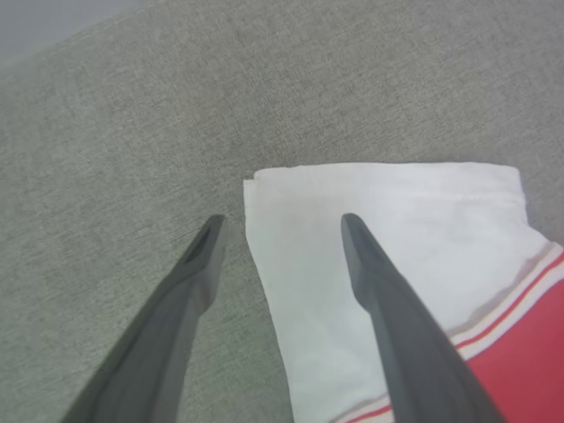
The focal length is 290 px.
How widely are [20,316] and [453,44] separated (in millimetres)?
250

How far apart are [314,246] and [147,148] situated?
90 mm

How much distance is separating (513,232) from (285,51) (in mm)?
149

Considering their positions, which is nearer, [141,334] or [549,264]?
[141,334]

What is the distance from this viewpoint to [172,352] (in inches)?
2.74

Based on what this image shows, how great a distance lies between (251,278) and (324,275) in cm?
3.4

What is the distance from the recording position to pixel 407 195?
0.133 meters

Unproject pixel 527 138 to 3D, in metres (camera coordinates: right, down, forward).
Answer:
(0.131, -0.039, 0.143)

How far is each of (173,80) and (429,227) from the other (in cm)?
14.1

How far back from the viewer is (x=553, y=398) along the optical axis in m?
0.146

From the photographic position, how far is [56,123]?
13.6 centimetres

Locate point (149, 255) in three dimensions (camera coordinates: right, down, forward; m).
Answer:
(-0.060, 0.020, 0.134)

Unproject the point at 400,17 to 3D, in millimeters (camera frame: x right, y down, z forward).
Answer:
(61, -101, 141)

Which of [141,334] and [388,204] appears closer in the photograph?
[141,334]

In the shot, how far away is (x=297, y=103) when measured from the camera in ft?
0.451

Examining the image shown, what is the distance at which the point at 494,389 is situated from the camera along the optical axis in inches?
5.65

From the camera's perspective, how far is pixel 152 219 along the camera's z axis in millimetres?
135

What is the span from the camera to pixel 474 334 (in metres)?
0.142

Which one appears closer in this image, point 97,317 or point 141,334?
point 141,334

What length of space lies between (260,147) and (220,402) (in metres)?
0.121

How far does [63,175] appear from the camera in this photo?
0.442 ft
